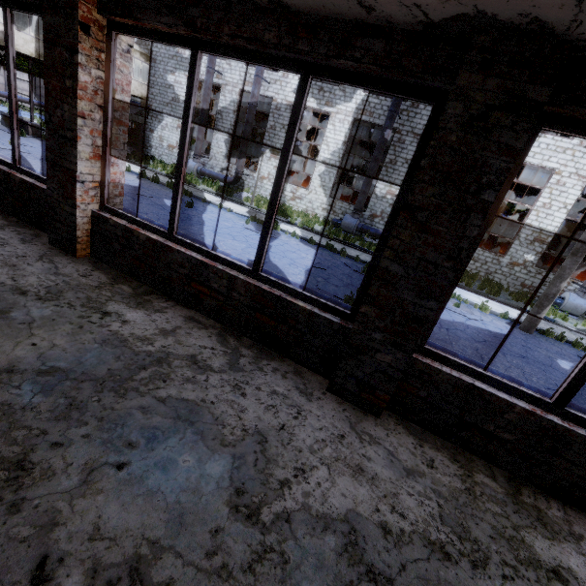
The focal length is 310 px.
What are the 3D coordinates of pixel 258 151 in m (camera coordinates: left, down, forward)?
(4.26, -17.14, 37.91)

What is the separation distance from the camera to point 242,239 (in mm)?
12349

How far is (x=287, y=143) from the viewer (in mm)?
3136

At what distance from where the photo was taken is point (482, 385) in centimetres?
290

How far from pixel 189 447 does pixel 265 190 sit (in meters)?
23.7

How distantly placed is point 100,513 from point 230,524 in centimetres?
74

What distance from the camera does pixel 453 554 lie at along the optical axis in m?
2.09

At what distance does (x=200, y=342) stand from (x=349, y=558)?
7.69 feet

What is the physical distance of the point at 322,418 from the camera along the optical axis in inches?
114

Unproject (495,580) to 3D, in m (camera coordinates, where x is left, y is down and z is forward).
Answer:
(-1.33, 1.89, 2.01)

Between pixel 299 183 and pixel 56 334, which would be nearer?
pixel 56 334

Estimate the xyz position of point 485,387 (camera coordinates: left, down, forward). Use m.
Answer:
(-1.80, 0.89, 2.89)

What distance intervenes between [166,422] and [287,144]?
9.07 feet

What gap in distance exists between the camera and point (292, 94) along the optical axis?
2162 centimetres

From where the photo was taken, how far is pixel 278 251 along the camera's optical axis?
12.3 m

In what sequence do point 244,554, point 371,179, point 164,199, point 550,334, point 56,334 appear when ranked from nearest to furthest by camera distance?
point 244,554
point 56,334
point 550,334
point 164,199
point 371,179

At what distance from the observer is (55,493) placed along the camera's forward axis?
175 centimetres

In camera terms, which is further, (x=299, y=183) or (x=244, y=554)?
(x=299, y=183)

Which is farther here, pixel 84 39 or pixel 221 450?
pixel 84 39

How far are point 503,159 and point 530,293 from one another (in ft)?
69.6

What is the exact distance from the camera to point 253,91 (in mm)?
21341

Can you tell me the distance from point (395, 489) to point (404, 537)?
1.15 ft

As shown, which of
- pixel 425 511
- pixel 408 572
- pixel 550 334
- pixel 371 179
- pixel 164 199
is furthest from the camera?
pixel 371 179
